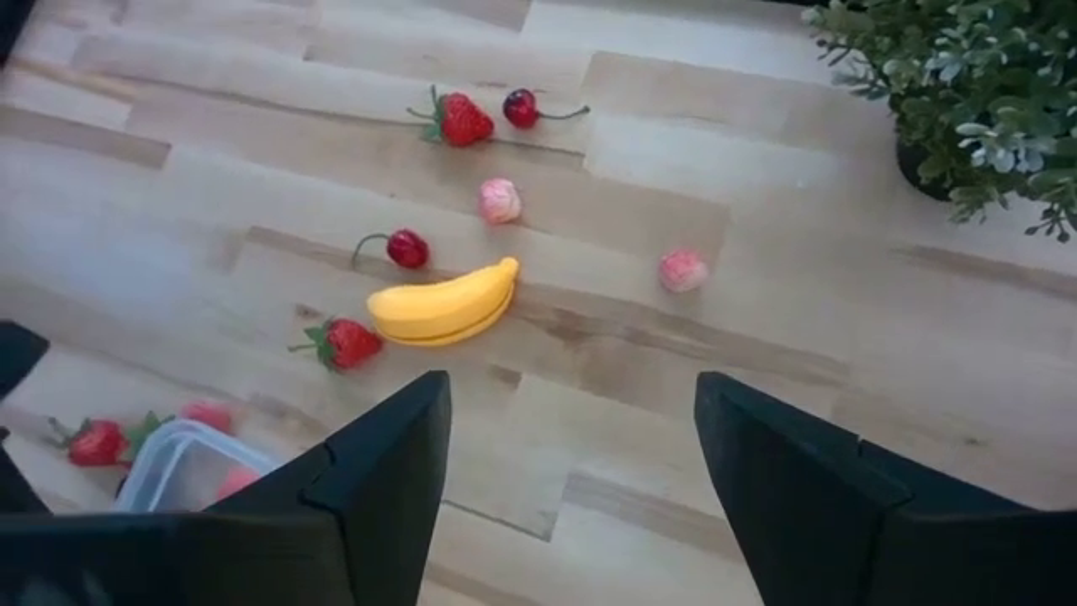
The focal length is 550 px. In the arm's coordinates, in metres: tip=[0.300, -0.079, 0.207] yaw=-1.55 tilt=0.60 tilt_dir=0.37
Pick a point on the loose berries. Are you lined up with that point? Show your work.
Loose berries: pixel (463, 120)
Spot straight below the gripper: (642, 408)
Offset right in the picture ≈ -0.102 m
Offset up in the picture ≈ 0.178 m
Picture right, in the arm's axes = (cos(yaw), sin(yaw)) = (cos(-1.55), sin(-1.55)) = (0.021, -1.000)
Picture up, in the arm's axes = (-sin(yaw), cos(yaw)) = (1.000, 0.021)
Move = offset right × picture right + offset up × picture up = -0.102 × (0.021, -1.000) + 0.178 × (1.000, 0.021) = (0.176, 0.106) m
New position = tip + move = (0.300, -0.079) + (0.176, 0.106) = (0.476, 0.027) m
Length of the move = √(0.176² + 0.106²) = 0.205 m
Lined up (within 0.02 m)? 0.205 ≥ 0.02, so no
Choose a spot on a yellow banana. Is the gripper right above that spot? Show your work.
Yellow banana: pixel (441, 303)
Spot straight below the gripper: (642, 408)
Offset right in the picture ≈ -0.111 m
Offset up in the picture ≈ 0.060 m
Picture right, in the arm's axes = (cos(yaw), sin(yaw)) = (cos(-1.55), sin(-1.55)) = (0.021, -1.000)
Picture up, in the arm's axes = (-sin(yaw), cos(yaw)) = (1.000, 0.021)
Move = offset right × picture right + offset up × picture up = -0.111 × (0.021, -1.000) + 0.060 × (1.000, 0.021) = (0.058, 0.112) m
New position = tip + move = (0.300, -0.079) + (0.058, 0.112) = (0.358, 0.033) m
Length of the move = √(0.058² + 0.112²) = 0.126 m
Lined up (within 0.02 m)? 0.126 ≥ 0.02, so no
